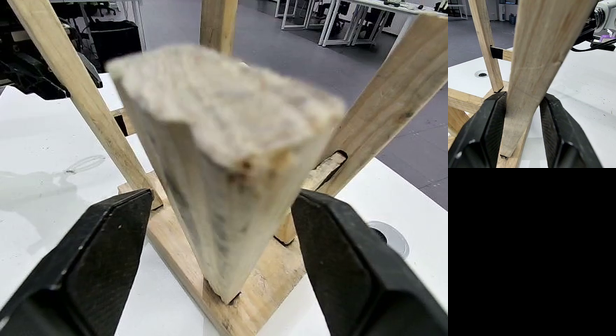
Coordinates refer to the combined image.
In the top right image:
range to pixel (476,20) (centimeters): 16.7
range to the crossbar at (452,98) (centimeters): 10.4
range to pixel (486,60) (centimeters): 21.3
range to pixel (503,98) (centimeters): 8.2
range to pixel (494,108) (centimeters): 6.5
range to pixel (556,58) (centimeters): 6.0
